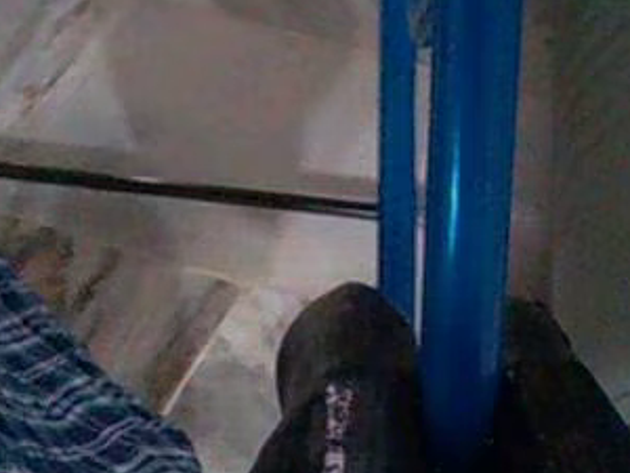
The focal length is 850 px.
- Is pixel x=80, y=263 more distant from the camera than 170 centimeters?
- nope
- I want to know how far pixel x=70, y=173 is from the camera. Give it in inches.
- Roughly 37.0 inches from the viewpoint.
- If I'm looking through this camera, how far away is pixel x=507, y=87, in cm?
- I'd estimate 6.4 centimeters.
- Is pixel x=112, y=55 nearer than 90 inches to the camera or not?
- yep
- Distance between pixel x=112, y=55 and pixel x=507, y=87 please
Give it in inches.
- Just about 38.7 inches.
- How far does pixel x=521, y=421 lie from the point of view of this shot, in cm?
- The depth is 6.6 centimeters.
